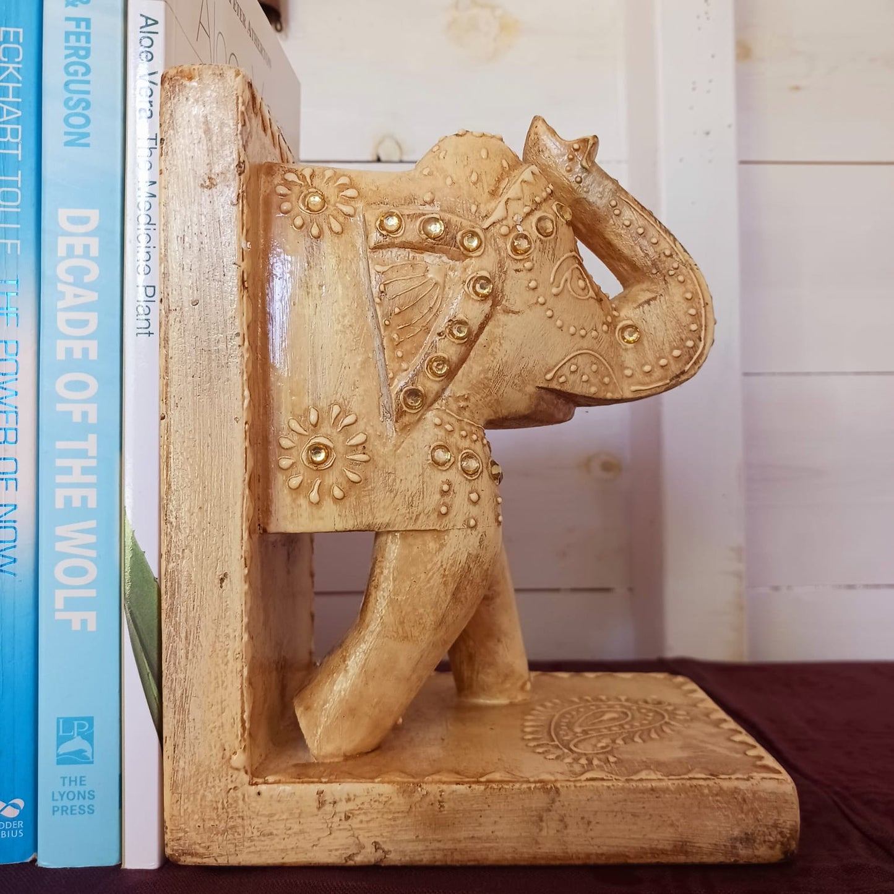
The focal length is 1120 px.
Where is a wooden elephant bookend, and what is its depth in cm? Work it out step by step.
Position in the image: (399, 452)
Edges: (238, 72), (484, 860)
Apparent span = √((484 - 238)² + (860 - 72)²) = 826 px
Real span ≈ 18.4 cm
Depth = focal length · real span / apparent span = 1120 · 18.4 / 826 = 24.9 cm
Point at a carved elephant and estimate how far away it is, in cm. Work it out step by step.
Position in the image: (435, 377)
Edges: (333, 757), (538, 118)
Apparent span = √((538 - 333)² + (757 - 118)²) = 671 px
Real span ≈ 15.1 cm
Depth = focal length · real span / apparent span = 1120 · 15.1 / 671 = 25.2 cm
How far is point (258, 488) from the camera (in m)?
0.244
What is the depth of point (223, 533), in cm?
23.9
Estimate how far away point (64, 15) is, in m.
0.243
